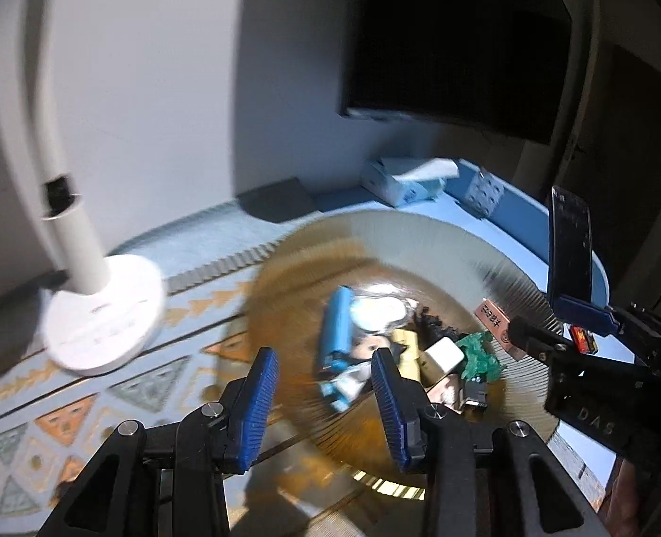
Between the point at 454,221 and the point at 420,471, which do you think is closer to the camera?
the point at 420,471

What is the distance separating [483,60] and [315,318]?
1.562 ft

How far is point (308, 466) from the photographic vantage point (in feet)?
0.56

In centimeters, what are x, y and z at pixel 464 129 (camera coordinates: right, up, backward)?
(32.7, 34.1, -59.4)

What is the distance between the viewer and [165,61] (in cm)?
21.1

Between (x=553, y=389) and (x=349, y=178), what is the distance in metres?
0.45

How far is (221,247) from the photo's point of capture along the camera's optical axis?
33.7 cm

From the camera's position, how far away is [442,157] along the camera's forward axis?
0.61 m

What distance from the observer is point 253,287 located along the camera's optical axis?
0.20 m

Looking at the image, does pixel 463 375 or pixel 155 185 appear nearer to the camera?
pixel 463 375

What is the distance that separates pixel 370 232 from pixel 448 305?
0.397ft

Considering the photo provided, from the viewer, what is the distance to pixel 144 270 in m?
0.27

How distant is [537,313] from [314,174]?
360 mm

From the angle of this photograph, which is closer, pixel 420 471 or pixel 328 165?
pixel 420 471

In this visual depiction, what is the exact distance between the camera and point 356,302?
26.8cm

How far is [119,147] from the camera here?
0.24 m

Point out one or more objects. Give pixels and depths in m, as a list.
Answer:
- white round case (380, 314): 0.262 m
- black phone (569, 248): 0.255 m
- grey studded block (486, 193): 0.474 m
- tissue pack (407, 180): 0.445 m
- pink box (497, 326): 0.218 m
- white desk lamp (103, 324): 0.210 m

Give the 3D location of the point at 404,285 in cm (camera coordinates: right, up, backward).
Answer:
(8.4, -1.9, -32.1)
